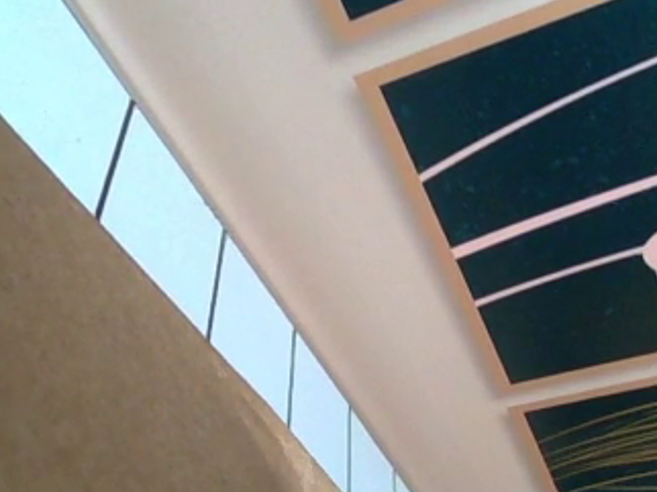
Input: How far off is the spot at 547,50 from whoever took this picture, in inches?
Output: That's 17.9 in.
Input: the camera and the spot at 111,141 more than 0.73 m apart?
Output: No
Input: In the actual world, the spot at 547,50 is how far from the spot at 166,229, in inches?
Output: Around 8.9 in.
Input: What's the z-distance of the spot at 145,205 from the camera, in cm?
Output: 40.9 cm.
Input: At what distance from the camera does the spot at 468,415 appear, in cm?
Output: Roughly 69.3 cm from the viewpoint.
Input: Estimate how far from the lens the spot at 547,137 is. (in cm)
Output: It's about 49.6 cm away.
